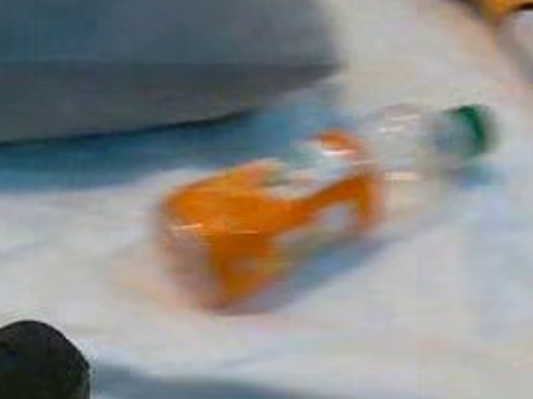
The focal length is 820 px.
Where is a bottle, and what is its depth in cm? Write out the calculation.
Location: (242, 226)
Opposite edges: (306, 140), (348, 237)
Span in the image = sqrt((348 - 306)^2 + (237 - 140)^2) = 106 px
Actual span ≈ 5.1 cm
Depth = focal length * actual span / span in the image = 820 * 5.1 / 106 = 39.5 cm
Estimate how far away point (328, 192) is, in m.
0.38
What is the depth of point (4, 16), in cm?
39.7
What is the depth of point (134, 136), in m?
0.49
